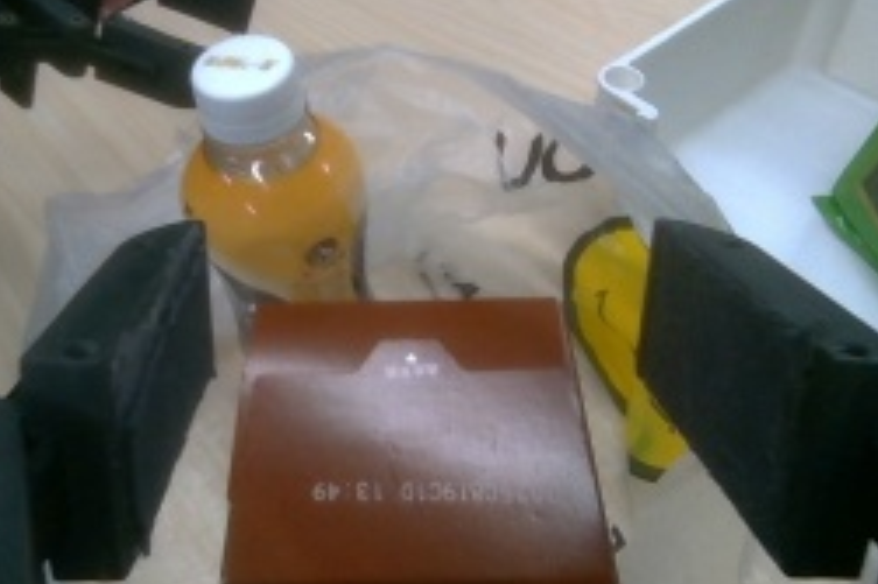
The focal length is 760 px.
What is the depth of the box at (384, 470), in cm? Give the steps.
Actual size ≈ 4.9 cm
Edge pixels: (232, 470), (592, 470)
Apparent size = 592 − 232 = 360 px
Depth = focal length × actual size / apparent size = 760 × 4.9 / 360 = 10.3 cm
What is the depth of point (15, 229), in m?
0.413
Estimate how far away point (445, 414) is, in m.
0.110
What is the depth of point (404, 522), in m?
0.100
